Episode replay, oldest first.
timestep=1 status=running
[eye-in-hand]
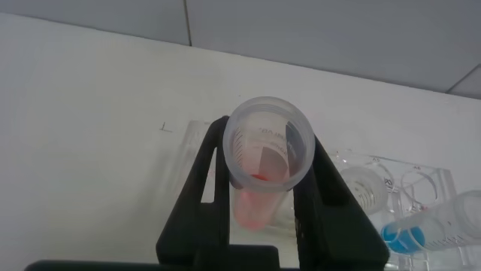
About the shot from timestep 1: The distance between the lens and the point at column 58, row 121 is 29.9 centimeters.
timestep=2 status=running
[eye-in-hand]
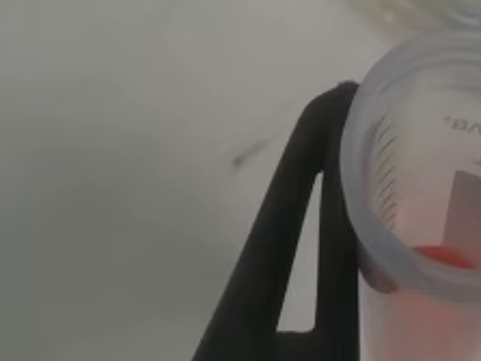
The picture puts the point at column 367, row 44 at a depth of 28.6 centimeters.
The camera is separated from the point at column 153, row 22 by 29.3 centimeters.
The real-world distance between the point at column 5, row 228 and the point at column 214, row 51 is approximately 10.2 centimeters.
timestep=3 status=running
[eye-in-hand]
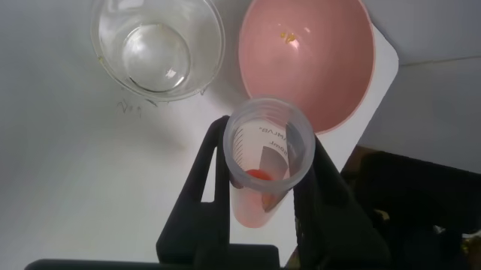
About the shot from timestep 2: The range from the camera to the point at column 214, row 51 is 28.9 centimeters.
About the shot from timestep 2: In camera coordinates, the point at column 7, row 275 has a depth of 27.7 centimeters.
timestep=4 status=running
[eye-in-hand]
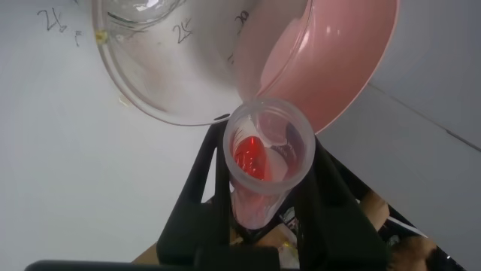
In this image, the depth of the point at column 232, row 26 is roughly 20.2 centimeters.
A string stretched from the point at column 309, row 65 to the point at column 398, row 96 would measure 18.2 centimeters.
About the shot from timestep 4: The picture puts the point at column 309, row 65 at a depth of 25.8 centimeters.
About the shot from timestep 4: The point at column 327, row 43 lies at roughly 24.3 centimeters from the camera.
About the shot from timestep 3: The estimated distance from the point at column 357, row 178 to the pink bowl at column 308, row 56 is 75.1 centimeters.
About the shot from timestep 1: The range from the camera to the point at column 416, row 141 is 31.5 centimeters.
